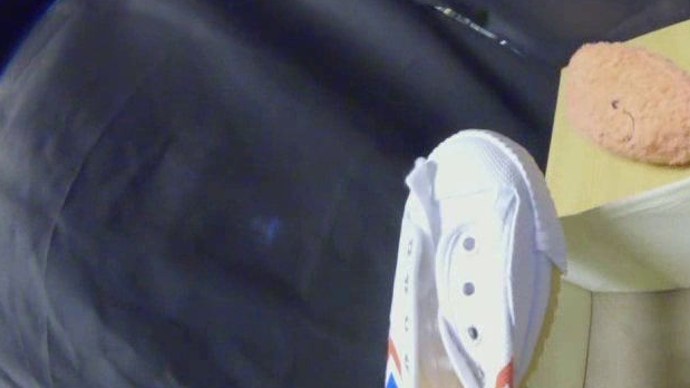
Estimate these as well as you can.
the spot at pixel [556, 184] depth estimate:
41cm
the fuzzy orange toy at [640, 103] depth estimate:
23cm
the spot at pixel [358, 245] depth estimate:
51cm
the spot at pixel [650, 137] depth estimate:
22cm
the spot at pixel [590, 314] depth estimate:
26cm
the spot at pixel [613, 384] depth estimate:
20cm
